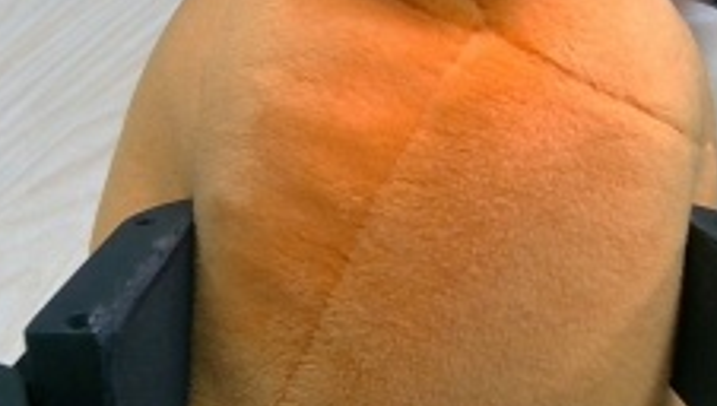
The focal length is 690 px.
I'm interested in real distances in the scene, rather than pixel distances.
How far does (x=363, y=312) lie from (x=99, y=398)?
27 millimetres

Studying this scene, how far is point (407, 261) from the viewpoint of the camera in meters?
0.072

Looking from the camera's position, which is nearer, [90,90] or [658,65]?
[658,65]

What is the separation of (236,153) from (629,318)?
1.87 inches

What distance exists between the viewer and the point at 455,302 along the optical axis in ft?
0.237

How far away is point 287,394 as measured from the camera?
0.075 m

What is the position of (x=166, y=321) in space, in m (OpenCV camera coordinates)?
(-0.021, 0.013, 0.076)

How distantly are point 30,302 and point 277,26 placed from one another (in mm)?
154

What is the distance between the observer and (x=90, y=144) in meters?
0.258

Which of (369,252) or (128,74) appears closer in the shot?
(369,252)

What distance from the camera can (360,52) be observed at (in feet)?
0.252

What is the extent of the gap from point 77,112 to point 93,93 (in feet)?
0.048

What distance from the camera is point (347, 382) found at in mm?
73

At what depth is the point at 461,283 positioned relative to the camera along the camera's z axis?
7.2 centimetres

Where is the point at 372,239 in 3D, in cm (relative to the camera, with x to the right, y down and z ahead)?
(0.2, 0.4, 7.3)

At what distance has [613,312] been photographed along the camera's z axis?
74 mm

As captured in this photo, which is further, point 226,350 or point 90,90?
point 90,90

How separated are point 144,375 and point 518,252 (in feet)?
0.134

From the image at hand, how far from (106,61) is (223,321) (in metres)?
0.256

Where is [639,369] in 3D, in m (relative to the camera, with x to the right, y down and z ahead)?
(0.032, 0.019, 0.078)

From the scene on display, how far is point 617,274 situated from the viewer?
74 mm
